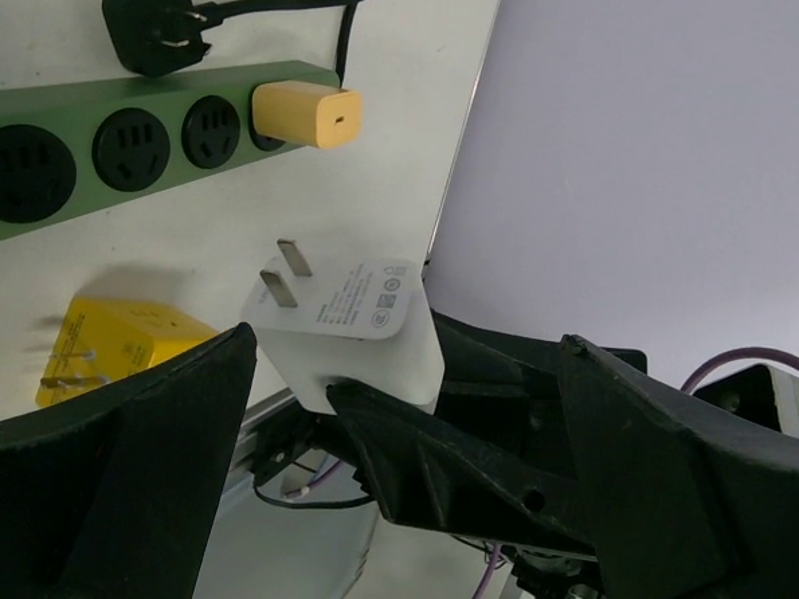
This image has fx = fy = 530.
Prompt: In a horizontally flipped print of this photo, which half, left or right, should you tell a friend to check for the green power strip?
Response: Right.

Prompt: If the gripper swept sideways toward the tan charger plug, which of its sides, right or left, would the gripper reach first, as seen from the camera?
Response: Right.

Prompt: Is the green power strip in the direction the gripper goes when it moves right in the camera image?
Response: No.

Prompt: To make 'the white charger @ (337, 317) is ___ the camera than the tan charger plug' true, which would you put in the blank, closer to or farther from?
Response: Closer to.

Prompt: Ranked by vertical place in the image, with rank 1 nearest the top edge, which of the white charger or the tan charger plug has the higher-numbered rank?
Response: The white charger.

Prompt: Sorting items by how far they are from the camera, farthest first, does the white charger come after the tan charger plug?
Response: Yes.

